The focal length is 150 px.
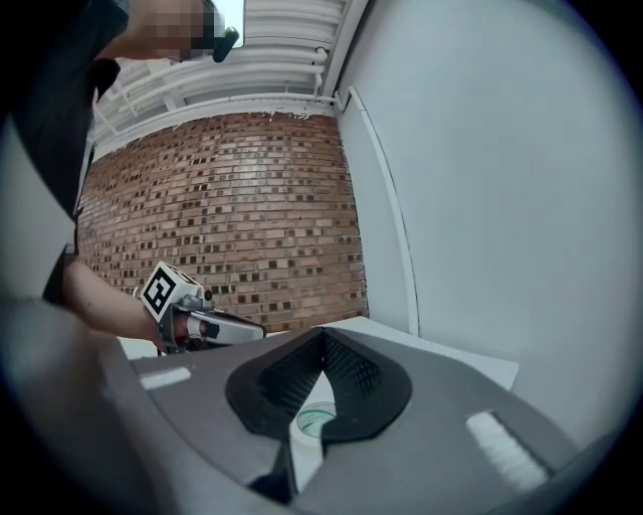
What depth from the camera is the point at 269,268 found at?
83.2 centimetres

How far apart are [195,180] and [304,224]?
0.83m

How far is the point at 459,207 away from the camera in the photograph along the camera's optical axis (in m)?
0.35

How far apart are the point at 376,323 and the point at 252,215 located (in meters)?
0.93

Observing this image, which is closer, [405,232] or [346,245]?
[405,232]

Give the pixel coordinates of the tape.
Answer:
(315,416)

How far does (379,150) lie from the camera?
660mm

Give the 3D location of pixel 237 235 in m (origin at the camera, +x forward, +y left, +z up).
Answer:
(0.813, 0.507, 0.112)

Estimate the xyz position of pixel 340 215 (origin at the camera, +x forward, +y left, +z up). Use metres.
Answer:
(0.980, -0.101, 0.259)

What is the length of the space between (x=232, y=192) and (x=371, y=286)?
1043 mm

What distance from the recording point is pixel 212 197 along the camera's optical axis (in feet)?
2.63

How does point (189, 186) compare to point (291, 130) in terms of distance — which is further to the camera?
point (291, 130)

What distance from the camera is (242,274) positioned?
0.79 metres

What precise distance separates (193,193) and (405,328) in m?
1.44

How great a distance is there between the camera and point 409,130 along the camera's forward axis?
1.546ft

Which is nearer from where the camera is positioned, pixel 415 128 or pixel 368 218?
pixel 415 128

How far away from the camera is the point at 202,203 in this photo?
782mm

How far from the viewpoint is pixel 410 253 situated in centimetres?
57.4
